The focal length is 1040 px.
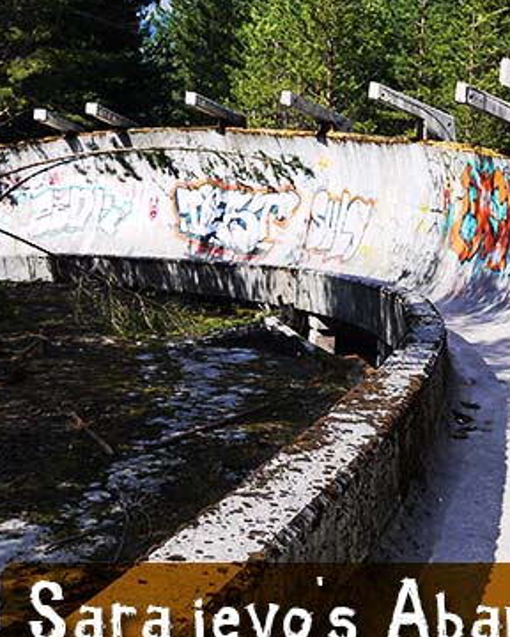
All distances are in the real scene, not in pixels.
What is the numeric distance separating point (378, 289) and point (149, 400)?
2.97 meters

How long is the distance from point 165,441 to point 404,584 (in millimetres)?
5780

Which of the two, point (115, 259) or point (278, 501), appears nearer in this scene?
point (278, 501)

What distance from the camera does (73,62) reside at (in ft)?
116

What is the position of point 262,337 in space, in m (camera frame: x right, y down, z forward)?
(0.12, 0.27, 15.11)

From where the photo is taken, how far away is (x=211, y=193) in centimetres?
2192

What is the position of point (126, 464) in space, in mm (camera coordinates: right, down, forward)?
(-1123, 1280, 9305)

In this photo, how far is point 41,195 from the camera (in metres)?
26.5

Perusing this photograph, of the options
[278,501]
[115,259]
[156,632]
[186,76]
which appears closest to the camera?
[156,632]

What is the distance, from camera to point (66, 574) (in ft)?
21.7

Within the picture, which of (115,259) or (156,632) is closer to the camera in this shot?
(156,632)

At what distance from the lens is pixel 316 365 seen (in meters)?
13.9

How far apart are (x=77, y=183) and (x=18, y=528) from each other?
1889 cm

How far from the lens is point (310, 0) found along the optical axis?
145 feet

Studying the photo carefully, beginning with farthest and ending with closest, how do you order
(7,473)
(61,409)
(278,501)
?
(61,409) > (7,473) > (278,501)

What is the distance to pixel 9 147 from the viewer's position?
27.3 metres

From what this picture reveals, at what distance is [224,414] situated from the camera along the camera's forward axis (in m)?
10.9

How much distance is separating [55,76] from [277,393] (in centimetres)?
2567

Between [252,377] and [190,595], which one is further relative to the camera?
[252,377]

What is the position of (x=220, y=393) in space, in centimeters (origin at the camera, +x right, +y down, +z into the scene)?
(-39, 85, 1193)

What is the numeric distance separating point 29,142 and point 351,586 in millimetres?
24556

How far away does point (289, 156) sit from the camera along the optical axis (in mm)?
19961

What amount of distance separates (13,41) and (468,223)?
6681 mm
